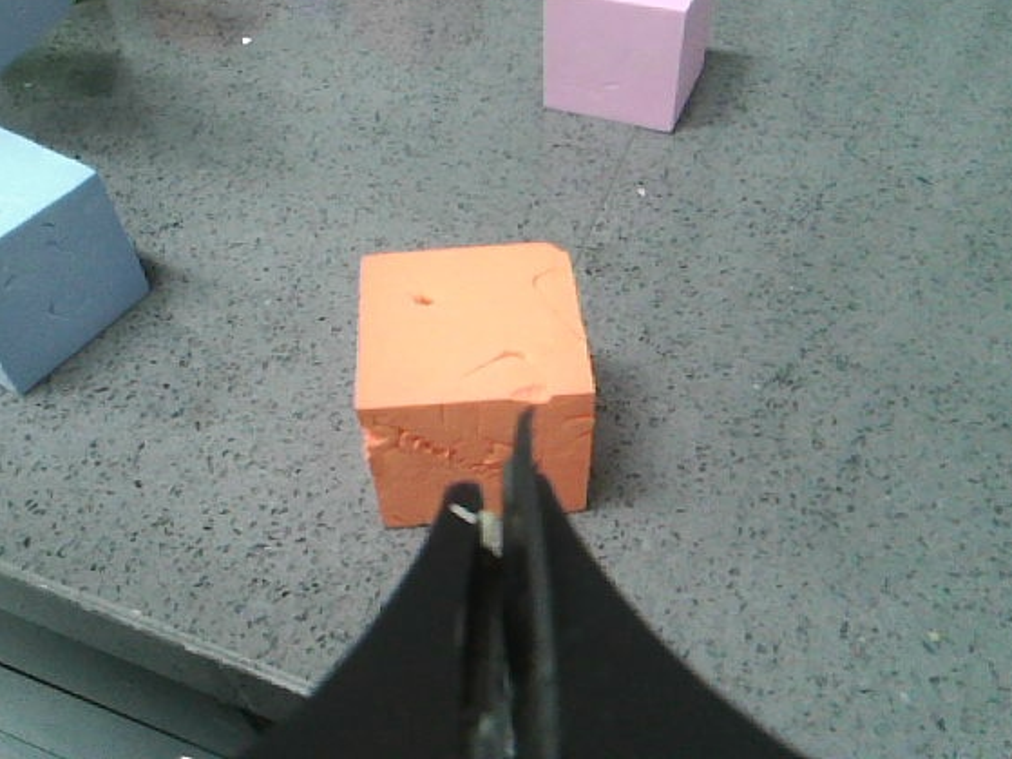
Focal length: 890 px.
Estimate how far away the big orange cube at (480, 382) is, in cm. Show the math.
True span ≈ 6.2 cm
Opposite edges: (356, 392), (590, 374)
Span in pixels = √((590 - 356)² + (392 - 374)²) = 235 px
Depth = focal length · true span / span in pixels = 890 · 6.2 / 235 = 23.5 cm
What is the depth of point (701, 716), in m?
0.07
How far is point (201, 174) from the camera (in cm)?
39.7
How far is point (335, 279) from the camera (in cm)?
34.8
